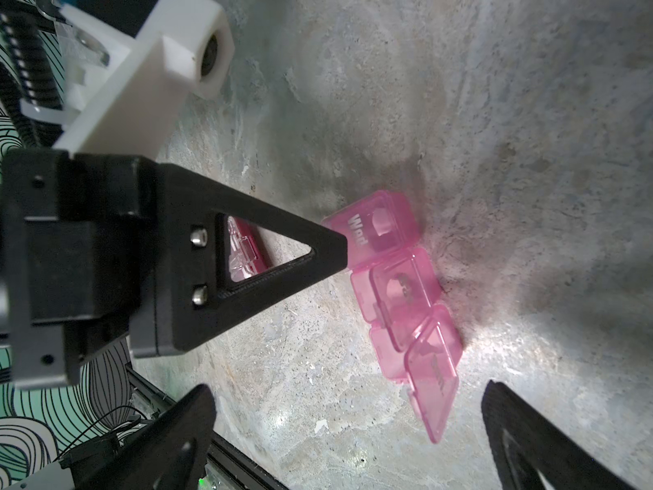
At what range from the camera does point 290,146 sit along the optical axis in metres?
0.192

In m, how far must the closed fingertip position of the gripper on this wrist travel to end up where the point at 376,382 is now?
0.090

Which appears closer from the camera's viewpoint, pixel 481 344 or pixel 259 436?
pixel 481 344

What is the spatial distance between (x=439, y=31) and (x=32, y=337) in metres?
0.179

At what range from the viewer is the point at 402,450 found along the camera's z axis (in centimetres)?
17.0

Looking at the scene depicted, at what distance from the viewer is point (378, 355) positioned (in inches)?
6.30

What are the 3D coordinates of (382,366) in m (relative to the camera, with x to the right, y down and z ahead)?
(0.033, 0.066, 0.159)

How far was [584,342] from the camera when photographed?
0.104 metres

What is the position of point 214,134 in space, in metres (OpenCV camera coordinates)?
(-0.101, -0.093, 0.254)

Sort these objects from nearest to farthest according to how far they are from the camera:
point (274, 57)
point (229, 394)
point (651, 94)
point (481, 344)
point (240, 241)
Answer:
1. point (651, 94)
2. point (481, 344)
3. point (274, 57)
4. point (240, 241)
5. point (229, 394)

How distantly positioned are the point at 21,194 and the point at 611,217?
18.7 cm

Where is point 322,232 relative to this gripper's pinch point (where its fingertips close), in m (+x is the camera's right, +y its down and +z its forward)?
(-0.007, -0.056, 0.034)

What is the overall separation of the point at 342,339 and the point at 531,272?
0.388 feet

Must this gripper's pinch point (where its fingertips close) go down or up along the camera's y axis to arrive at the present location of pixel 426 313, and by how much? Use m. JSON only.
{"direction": "up", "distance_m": 0.019}

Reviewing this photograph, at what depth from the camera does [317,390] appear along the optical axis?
21.5cm

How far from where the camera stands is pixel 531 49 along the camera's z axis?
0.101 metres

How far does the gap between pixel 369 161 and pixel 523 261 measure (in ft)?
0.288

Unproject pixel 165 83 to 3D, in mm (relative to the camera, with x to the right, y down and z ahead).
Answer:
(-67, -63, 118)

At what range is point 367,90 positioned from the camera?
0.148 meters

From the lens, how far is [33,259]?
0.079m

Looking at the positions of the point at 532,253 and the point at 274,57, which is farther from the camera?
the point at 274,57

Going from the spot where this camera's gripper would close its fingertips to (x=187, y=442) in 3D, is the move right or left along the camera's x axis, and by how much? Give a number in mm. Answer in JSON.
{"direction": "left", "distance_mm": 47}

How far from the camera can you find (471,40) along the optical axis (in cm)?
11.3

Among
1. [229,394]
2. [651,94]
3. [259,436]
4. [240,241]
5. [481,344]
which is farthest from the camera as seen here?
[229,394]

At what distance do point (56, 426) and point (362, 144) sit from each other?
2.580ft

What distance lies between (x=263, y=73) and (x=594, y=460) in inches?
9.37

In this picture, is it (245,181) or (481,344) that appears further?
(245,181)
